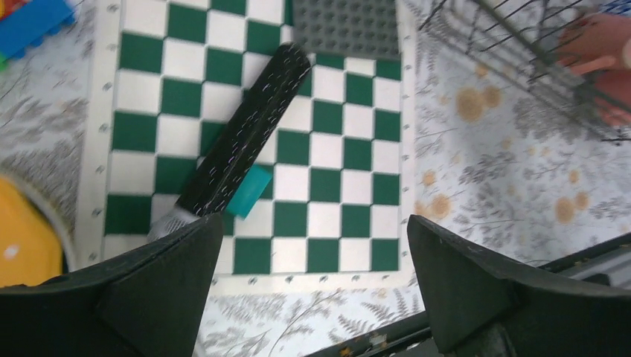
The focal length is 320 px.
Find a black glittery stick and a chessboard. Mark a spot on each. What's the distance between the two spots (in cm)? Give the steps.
Black glittery stick: at (224, 167), depth: about 27.4 cm
Chessboard: at (184, 50), depth: about 30.5 cm
Difference in the image plane: about 12.4 cm
Depth difference = 30.5 - 27.4 = 3.1 cm
Distance = sqrt(difference in the image plane^2 + depth difference^2) = sqrt(12.4^2 + 3.1^2) = 12.8 cm
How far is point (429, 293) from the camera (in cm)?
12.0
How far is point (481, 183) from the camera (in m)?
0.414
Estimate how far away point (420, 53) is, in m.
0.396
